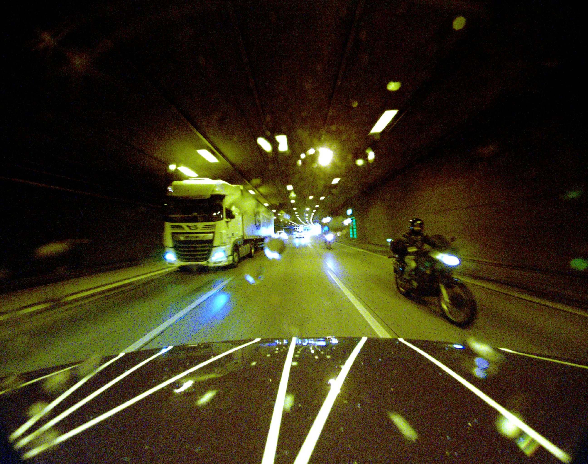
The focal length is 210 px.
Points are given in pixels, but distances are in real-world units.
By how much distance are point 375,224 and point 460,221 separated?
8887 mm

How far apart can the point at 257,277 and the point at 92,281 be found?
20.8 feet

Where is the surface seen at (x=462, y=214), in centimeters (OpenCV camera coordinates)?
(638, -76, 788)

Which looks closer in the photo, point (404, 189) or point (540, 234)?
point (540, 234)

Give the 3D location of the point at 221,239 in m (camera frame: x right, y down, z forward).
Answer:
(-2.86, 0.20, 8.00)

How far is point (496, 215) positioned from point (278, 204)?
20169 mm

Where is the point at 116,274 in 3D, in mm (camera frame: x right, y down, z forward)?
(-8010, 1814, 9240)

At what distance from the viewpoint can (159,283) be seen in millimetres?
7261

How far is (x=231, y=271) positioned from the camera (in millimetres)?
9191

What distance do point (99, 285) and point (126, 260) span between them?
17.1 feet

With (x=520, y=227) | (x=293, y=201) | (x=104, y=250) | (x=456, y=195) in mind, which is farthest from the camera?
(x=293, y=201)

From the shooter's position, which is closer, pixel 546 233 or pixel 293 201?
pixel 546 233

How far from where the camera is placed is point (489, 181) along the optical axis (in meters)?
6.70

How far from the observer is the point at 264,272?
340 inches

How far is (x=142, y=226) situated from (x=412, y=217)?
1616 centimetres

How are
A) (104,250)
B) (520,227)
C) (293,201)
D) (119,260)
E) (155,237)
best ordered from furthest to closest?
(293,201) → (155,237) → (119,260) → (104,250) → (520,227)

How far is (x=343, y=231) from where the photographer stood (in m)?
29.7

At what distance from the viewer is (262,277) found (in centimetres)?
761

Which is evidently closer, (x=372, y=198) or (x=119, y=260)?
(x=119, y=260)

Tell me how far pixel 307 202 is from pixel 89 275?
64.3ft

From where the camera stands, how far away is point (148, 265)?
1187cm

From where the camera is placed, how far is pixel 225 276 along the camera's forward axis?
322 inches

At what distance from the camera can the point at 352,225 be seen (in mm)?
24592
